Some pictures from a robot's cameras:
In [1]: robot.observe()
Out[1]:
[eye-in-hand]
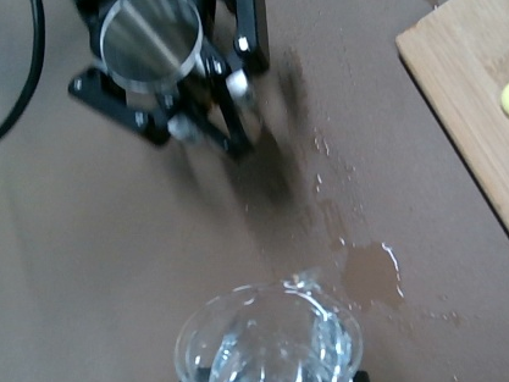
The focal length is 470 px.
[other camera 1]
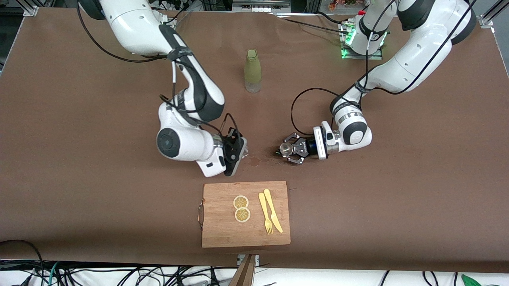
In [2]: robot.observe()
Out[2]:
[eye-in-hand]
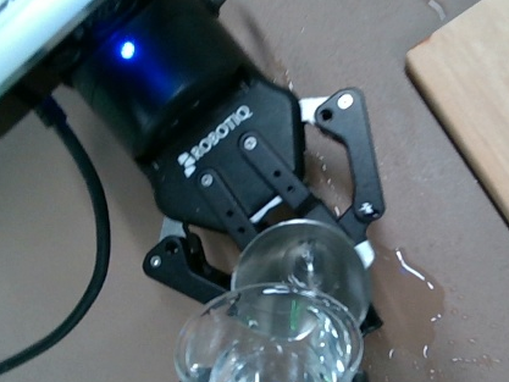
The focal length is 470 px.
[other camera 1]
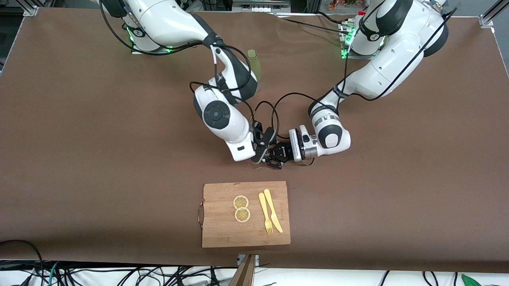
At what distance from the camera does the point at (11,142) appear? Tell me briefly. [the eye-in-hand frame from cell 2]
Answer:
Around 36.6 centimeters.
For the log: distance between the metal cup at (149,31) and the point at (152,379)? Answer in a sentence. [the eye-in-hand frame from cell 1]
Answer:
That's roughly 25.1 centimeters.
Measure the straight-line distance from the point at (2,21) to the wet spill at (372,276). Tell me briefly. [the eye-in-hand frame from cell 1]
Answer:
Approximately 47.7 centimeters.
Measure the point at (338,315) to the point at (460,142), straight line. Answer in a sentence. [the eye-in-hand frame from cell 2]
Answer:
It comes to 15.3 centimeters.
